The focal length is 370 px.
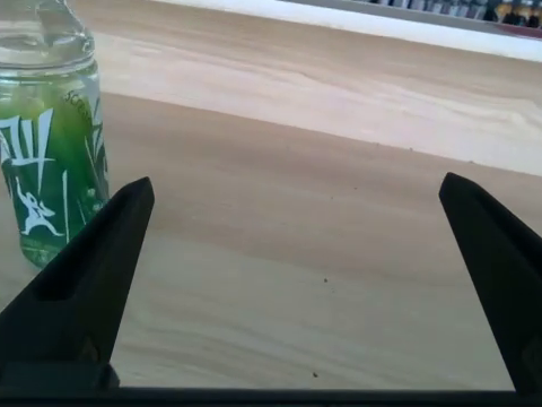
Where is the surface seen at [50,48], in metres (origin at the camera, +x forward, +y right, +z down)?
(0.185, -0.110, -0.078)

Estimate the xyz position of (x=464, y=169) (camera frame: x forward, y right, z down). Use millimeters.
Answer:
(482, 252, -45)

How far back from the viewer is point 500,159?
0.488 metres

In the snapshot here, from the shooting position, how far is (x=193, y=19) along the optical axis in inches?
18.53

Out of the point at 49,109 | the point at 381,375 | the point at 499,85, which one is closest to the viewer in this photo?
the point at 49,109

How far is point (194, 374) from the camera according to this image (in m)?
0.227

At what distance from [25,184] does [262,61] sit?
1.119 ft

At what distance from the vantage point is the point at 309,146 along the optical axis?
0.481 metres

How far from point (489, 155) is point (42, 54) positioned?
505 millimetres

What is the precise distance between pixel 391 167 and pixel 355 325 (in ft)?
0.817

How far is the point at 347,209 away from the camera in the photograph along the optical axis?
381 mm

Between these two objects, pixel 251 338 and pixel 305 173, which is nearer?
pixel 251 338

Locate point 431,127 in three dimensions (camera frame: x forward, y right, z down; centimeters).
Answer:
(48.2, 21.0, -9.9)

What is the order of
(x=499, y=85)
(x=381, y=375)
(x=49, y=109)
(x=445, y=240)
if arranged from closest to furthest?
(x=49, y=109) → (x=381, y=375) → (x=445, y=240) → (x=499, y=85)

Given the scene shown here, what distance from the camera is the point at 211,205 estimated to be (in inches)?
14.26

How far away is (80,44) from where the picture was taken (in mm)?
198

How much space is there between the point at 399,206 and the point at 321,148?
134mm

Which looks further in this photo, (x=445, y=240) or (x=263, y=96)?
(x=263, y=96)

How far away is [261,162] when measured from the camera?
0.435 metres

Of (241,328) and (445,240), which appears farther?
(445,240)

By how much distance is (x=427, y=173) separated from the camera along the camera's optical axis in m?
0.461

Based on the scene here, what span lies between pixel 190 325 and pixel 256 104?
1.125 ft

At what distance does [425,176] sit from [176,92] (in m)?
0.355
